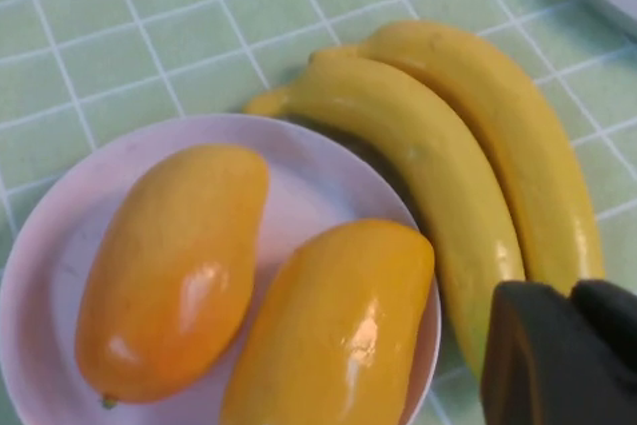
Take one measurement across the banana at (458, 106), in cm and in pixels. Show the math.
Actual size ≈ 14.5 cm
Edge pixels: (380, 28), (602, 250)
Size in pixels = sqrt((602 - 380)^2 + (250 - 28)^2) = 314 px
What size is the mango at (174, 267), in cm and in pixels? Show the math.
Actual size ≈ 10.8 cm
Edge pixels: (136, 402), (209, 145)
Size in pixels = sqrt((209 - 136)^2 + (402 - 145)^2) = 267 px
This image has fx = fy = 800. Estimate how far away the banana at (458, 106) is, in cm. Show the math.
Distance from the camera = focal length * actual size / size in pixels = 800 * 14.5 / 314 = 36.9 cm
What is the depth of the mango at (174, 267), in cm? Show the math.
Distance from the camera = focal length * actual size / size in pixels = 800 * 10.8 / 267 = 32.4 cm
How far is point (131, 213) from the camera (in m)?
0.318
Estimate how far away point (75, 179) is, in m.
0.373
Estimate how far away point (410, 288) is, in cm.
30.4
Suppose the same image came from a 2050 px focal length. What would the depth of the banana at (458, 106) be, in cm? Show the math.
Distance from the camera = focal length * actual size / size in pixels = 2050 * 14.5 / 314 = 94.7 cm
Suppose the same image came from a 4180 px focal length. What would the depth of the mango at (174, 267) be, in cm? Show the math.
Distance from the camera = focal length * actual size / size in pixels = 4180 * 10.8 / 267 = 169.1 cm
